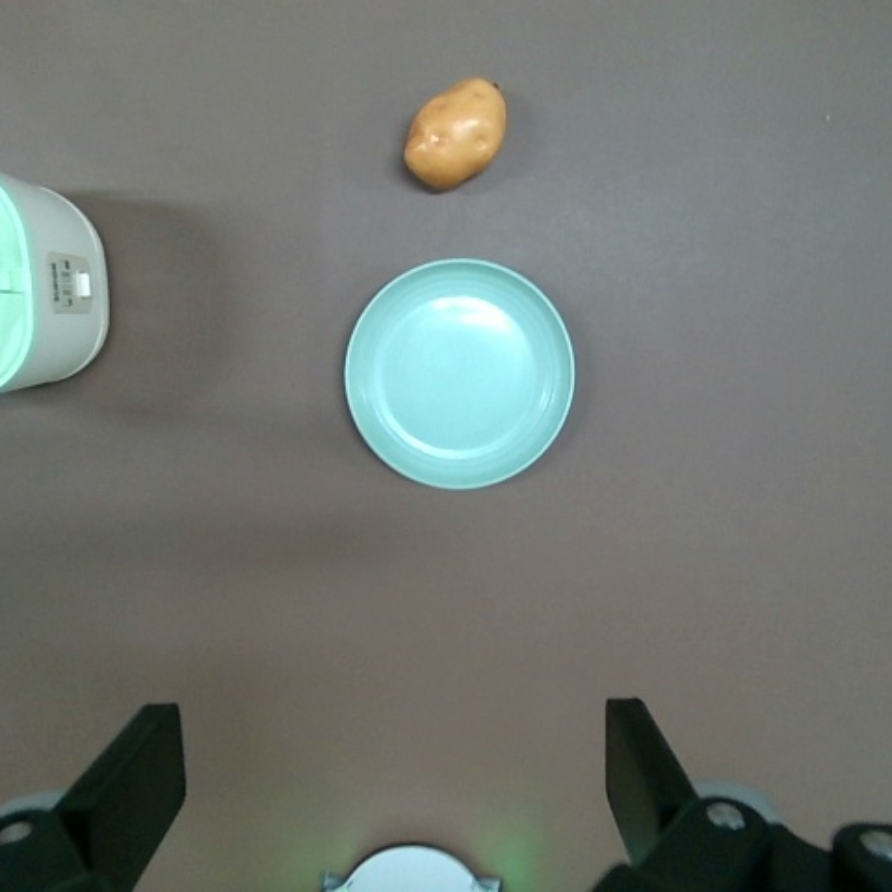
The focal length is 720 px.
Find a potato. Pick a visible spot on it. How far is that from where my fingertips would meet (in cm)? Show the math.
Where the fingertips would meet: pixel (401, 693), depth ≈ 15.5 cm
Potato: pixel (458, 132), depth ≈ 55.5 cm
Ahead = object depth - fingertip depth = 55.5 - 15.5 = 40.0 cm
Right of the fingertips ≈ 1.8 cm
Down from the fingertips ≈ -29.8 cm
Distance = √(ahead² + right² + down²) = √(40.0² + 1.8² + (-29.8)²) = 49.9 cm
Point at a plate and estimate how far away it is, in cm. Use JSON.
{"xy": [461, 372], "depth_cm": 63.3}
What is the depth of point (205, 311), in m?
0.626
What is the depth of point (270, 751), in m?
0.704
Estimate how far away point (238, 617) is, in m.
0.677
